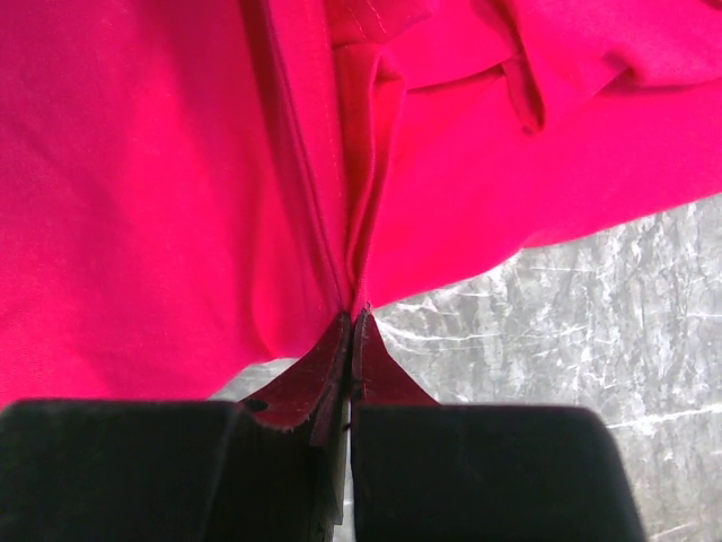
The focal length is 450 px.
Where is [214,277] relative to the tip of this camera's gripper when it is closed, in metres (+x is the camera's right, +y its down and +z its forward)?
(-0.054, -0.015, 0.020)

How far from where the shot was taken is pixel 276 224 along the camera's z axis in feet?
0.549

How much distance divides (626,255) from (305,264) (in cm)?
19.3

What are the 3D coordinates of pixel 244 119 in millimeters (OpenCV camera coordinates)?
(-44, -52, 154)

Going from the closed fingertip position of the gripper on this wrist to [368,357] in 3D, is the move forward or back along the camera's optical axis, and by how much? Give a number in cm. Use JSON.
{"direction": "back", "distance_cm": 4.7}

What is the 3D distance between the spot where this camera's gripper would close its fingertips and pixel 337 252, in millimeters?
25

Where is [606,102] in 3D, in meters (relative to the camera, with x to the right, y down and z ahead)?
(0.114, -0.080, 0.212)

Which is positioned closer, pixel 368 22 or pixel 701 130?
pixel 368 22

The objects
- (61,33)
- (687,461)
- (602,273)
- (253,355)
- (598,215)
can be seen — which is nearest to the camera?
(61,33)

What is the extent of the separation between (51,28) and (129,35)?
2.1 cm

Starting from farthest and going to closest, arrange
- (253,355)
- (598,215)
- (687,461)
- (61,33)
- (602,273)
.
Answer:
(687,461), (602,273), (598,215), (253,355), (61,33)

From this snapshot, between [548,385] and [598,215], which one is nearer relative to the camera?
[598,215]

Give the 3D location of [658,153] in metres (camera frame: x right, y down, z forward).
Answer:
(0.152, -0.061, 0.231)

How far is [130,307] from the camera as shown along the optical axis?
163 mm

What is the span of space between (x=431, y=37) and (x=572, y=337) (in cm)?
18.4

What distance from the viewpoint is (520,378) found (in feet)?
0.838

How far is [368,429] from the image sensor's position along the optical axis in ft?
0.107

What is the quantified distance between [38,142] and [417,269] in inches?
5.79

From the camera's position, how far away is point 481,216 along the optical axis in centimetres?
20.3

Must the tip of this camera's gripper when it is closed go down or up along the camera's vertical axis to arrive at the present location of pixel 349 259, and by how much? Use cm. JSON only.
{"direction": "up", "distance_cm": 2.2}

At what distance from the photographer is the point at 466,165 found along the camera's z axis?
0.636 ft

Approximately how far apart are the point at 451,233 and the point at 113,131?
13.7cm

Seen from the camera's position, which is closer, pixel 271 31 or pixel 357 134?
pixel 271 31

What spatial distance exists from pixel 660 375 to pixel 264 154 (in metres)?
0.291

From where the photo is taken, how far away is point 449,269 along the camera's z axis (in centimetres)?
20.7

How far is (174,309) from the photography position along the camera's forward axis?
0.549ft

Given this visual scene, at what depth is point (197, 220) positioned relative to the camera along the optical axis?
0.535 ft
